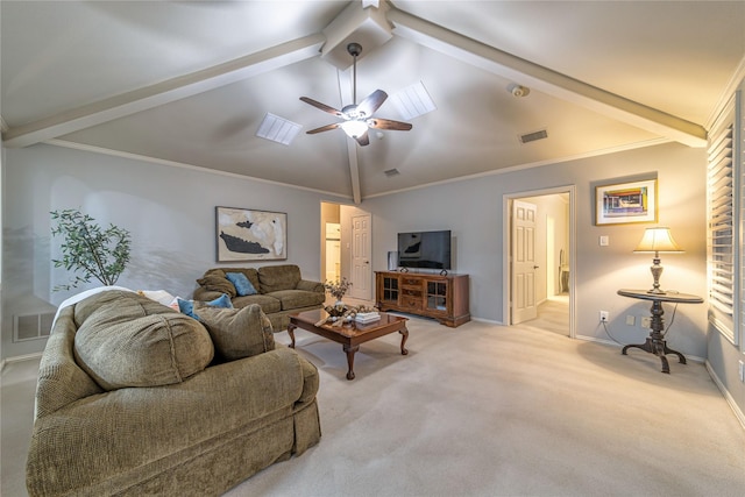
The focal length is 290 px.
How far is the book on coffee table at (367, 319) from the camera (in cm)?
310.2
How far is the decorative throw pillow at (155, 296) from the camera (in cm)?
268.4
